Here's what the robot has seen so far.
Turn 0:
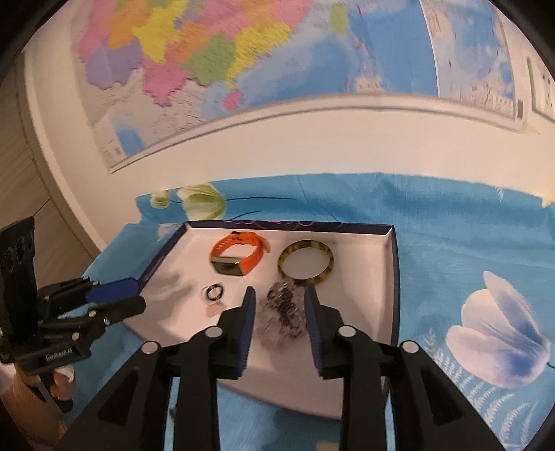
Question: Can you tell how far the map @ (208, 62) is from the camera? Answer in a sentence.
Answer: From the viewpoint of this photo, the map @ (208, 62) is 0.215 m away.

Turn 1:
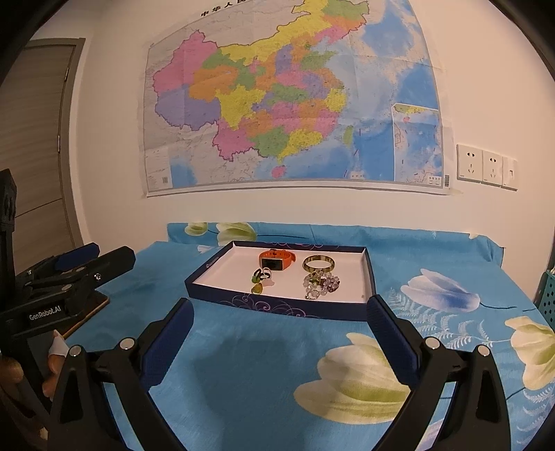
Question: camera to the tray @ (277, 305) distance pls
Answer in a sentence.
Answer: The photo places the tray @ (277, 305) at a depth of 0.283 m.

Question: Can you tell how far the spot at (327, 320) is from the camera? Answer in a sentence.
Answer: Judging by eye, the spot at (327, 320) is 0.268 m from the camera.

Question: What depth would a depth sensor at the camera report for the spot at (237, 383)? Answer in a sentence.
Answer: The estimated depth of the spot at (237, 383) from the camera is 0.184 m.

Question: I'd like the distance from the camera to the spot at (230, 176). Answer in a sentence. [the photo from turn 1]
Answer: The spot at (230, 176) lies at roughly 0.539 m from the camera.

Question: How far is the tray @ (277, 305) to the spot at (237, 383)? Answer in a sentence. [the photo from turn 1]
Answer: Measured in 3D, the distance from the tray @ (277, 305) to the spot at (237, 383) is 0.123 m.

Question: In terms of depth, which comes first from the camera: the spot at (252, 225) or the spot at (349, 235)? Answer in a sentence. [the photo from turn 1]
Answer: For the spot at (252, 225) versus the spot at (349, 235), closer to the camera is the spot at (349, 235).

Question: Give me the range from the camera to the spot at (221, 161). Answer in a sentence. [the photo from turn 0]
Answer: The distance between the lens and the spot at (221, 161) is 0.337 m.

